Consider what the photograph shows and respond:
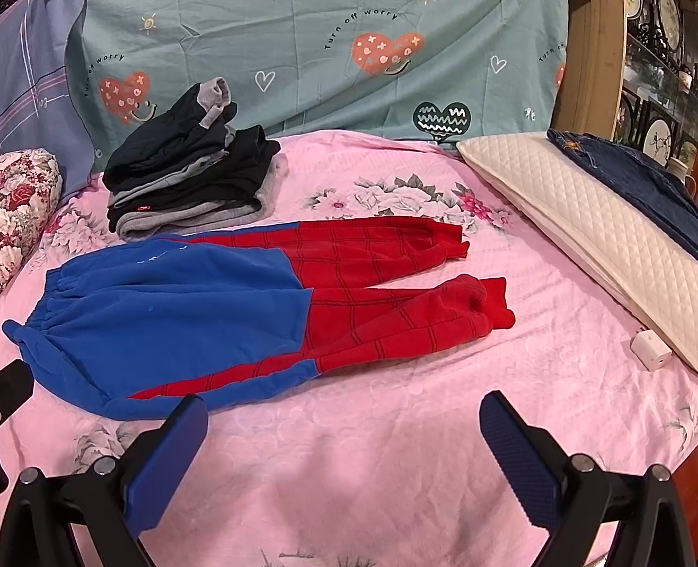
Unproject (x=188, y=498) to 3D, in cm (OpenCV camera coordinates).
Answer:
(-11.7, 15.4, 17.6)

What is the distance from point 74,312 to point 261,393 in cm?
28.7

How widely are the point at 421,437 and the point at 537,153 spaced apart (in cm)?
55.9

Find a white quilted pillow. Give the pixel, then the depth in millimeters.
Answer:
(610, 244), 375 millimeters

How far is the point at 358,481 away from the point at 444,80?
776 millimetres

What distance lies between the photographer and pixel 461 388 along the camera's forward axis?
0.27m

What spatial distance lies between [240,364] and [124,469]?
0.753 feet

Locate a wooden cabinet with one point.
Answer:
(668, 90)

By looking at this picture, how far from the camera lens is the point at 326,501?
18.6cm

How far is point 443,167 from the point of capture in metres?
0.62

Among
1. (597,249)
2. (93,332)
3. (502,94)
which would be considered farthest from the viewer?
(502,94)

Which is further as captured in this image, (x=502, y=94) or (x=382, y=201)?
(x=502, y=94)

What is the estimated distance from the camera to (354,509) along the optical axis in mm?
180

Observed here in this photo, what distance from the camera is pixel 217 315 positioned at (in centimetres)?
32.1

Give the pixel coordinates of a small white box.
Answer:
(650, 350)

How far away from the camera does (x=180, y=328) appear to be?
311mm

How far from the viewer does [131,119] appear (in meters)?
0.56

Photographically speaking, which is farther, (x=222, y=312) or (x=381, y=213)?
(x=381, y=213)

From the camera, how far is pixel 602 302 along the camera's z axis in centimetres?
37.2

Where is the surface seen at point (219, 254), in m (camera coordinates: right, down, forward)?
(-0.158, -0.037, 0.376)
